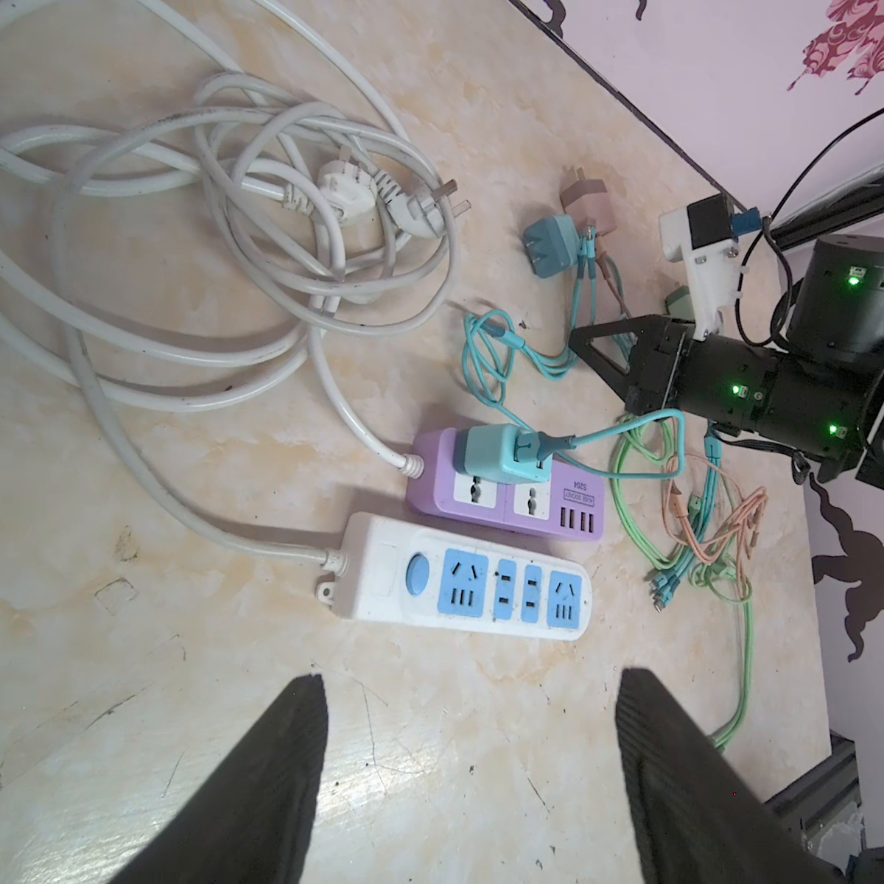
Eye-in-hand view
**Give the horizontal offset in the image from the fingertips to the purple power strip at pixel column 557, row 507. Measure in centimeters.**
6.7 cm to the right

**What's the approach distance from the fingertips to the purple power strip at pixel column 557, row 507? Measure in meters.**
0.226 m

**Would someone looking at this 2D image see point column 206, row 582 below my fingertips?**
no

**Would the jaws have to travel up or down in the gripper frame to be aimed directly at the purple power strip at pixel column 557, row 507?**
down

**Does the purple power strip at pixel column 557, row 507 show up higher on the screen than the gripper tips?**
yes

